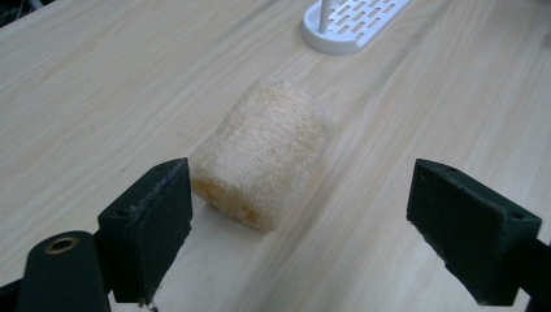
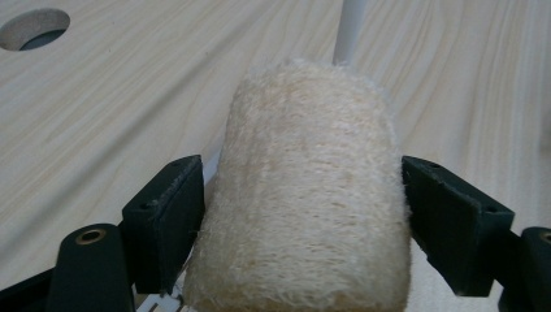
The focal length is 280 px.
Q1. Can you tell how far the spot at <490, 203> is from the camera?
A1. around 65 millimetres

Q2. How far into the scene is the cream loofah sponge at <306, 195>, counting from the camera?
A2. around 61 millimetres

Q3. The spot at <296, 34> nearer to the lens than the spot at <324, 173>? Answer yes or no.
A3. no

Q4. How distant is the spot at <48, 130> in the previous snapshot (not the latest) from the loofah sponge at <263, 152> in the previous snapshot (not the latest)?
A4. around 199 millimetres

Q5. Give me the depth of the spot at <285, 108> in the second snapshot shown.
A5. around 74 millimetres

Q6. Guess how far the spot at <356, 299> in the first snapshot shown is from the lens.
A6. around 159 millimetres

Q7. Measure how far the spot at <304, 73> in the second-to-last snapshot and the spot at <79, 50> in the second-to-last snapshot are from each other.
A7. around 226 millimetres

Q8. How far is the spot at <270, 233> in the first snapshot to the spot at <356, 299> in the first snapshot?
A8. around 62 millimetres

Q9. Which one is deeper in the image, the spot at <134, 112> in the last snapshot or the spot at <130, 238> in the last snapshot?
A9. the spot at <134, 112> in the last snapshot

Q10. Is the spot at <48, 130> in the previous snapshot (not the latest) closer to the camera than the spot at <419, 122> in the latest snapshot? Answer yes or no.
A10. no

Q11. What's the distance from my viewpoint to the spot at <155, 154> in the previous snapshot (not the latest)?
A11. around 214 millimetres

